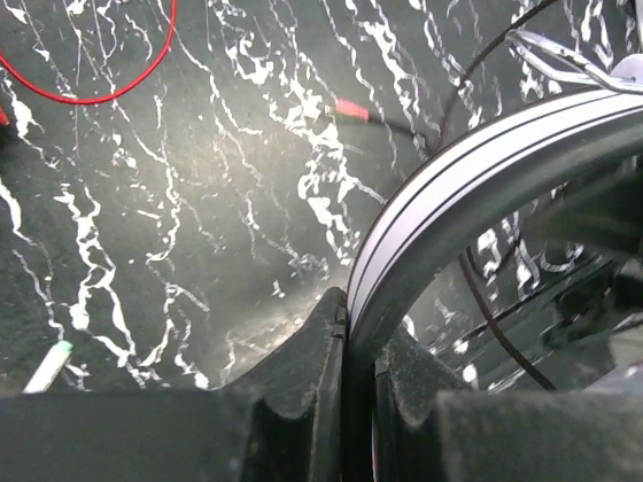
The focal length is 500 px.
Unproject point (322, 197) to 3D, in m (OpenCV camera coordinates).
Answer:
(0.002, -0.040, 0.470)

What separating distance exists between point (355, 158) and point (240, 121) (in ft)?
0.367

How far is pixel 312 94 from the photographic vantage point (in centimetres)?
46.9

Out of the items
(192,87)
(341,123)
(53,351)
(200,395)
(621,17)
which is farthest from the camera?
(621,17)

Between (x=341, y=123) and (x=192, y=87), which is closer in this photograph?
(x=192, y=87)

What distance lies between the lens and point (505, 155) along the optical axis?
0.091 metres

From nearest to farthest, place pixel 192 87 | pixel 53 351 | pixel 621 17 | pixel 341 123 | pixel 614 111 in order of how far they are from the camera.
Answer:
pixel 614 111 → pixel 53 351 → pixel 192 87 → pixel 341 123 → pixel 621 17

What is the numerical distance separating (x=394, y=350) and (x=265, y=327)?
37.1 cm

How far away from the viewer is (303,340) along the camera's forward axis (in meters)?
0.100

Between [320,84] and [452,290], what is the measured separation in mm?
245

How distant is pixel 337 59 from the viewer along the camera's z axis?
47.5 centimetres

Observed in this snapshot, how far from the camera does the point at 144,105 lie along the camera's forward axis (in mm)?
430

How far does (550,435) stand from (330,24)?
0.495m

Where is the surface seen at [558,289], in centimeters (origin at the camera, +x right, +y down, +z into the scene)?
(26.9, 5.5, 54.0)

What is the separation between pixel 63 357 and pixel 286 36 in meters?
0.333

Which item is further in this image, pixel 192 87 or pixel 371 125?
pixel 371 125

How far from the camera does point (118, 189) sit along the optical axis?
42.4cm

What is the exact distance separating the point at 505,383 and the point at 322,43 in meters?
0.400

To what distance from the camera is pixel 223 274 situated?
44.5cm

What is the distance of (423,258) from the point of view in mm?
92

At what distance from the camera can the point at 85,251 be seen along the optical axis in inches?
16.41

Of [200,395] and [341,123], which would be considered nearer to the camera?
[200,395]

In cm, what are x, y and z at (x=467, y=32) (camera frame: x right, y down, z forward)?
(15.6, -22.2, 51.4)
